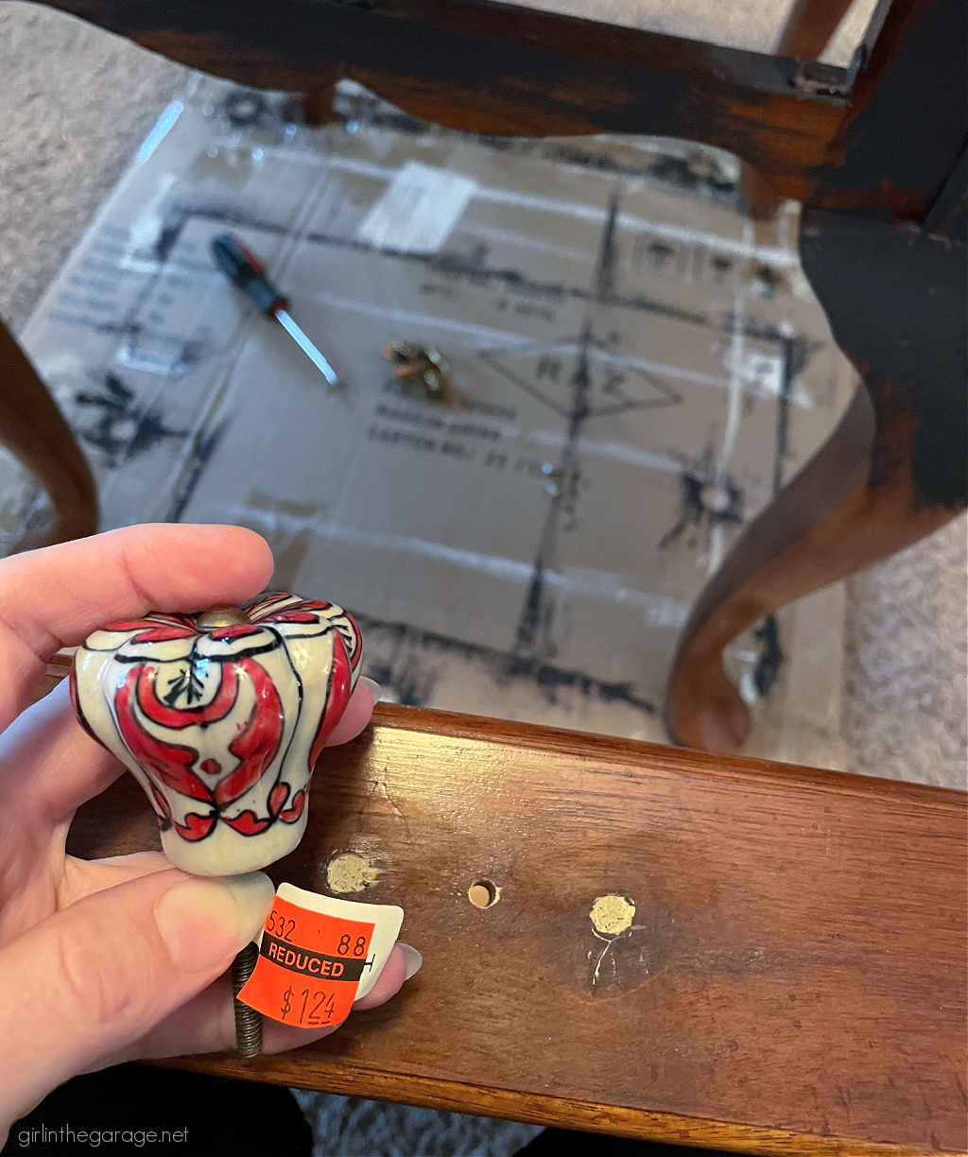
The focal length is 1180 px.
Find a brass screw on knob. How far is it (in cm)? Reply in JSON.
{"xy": [243, 1010], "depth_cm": 17.1}
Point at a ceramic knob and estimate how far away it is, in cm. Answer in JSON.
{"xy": [221, 718], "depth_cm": 15.6}
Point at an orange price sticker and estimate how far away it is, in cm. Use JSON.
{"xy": [310, 965], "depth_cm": 17.2}
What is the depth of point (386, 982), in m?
0.173
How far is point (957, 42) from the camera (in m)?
0.210
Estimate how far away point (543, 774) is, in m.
0.195
